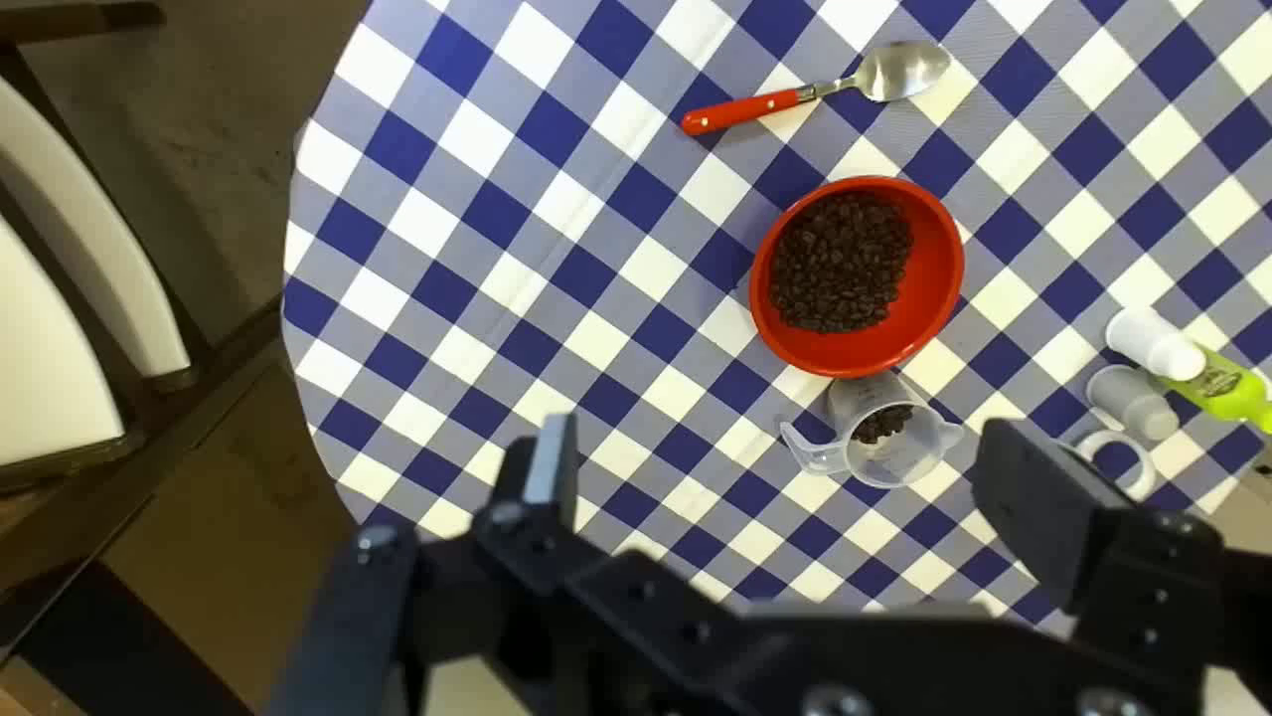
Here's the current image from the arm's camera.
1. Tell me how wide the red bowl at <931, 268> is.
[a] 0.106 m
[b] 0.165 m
[b]
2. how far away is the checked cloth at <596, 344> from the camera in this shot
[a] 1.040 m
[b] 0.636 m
[b]
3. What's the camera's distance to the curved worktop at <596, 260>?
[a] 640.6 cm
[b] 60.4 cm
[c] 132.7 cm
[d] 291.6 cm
[b]
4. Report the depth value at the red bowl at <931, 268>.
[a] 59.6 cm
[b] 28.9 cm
[a]
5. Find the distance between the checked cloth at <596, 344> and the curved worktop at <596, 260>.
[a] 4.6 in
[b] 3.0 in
[b]
